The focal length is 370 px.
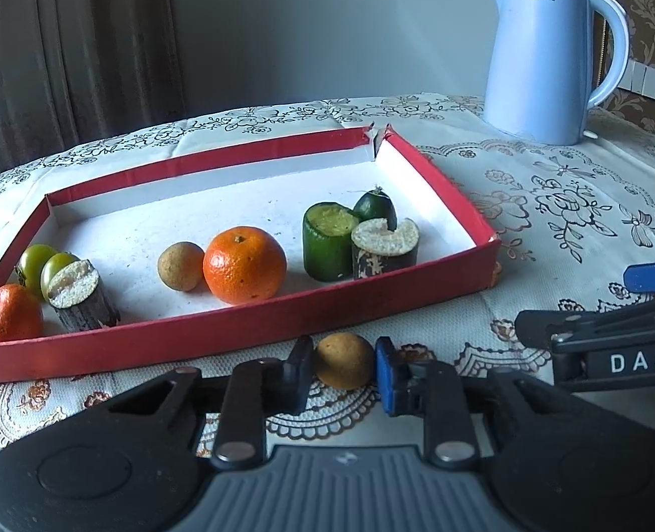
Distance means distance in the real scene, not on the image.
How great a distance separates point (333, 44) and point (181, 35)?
0.519 metres

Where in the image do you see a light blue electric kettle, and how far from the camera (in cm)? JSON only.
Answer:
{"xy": [542, 57], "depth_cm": 35.4}

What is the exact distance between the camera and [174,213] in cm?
27.8

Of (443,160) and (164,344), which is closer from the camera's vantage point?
(164,344)

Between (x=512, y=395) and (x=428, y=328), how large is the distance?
4.20 inches

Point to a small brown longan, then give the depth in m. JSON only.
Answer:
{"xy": [180, 266], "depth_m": 0.193}

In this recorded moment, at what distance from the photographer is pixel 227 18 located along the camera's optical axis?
93.0cm

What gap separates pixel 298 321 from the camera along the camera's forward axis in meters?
0.167

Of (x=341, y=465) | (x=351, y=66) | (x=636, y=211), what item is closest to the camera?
(x=341, y=465)

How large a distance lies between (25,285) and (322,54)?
0.998m

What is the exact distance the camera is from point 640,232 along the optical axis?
0.238 metres

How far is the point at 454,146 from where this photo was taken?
378 mm

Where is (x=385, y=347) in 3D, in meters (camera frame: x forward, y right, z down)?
(0.128, 0.020, 0.029)

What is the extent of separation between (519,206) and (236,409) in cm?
27.5

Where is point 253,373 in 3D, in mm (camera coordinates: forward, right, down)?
(96, -20, 29)

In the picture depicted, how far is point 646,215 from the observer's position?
263 millimetres

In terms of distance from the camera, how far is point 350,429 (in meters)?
0.142

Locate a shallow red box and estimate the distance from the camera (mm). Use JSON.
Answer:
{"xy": [237, 333], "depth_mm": 162}

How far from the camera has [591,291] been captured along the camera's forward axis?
194 mm
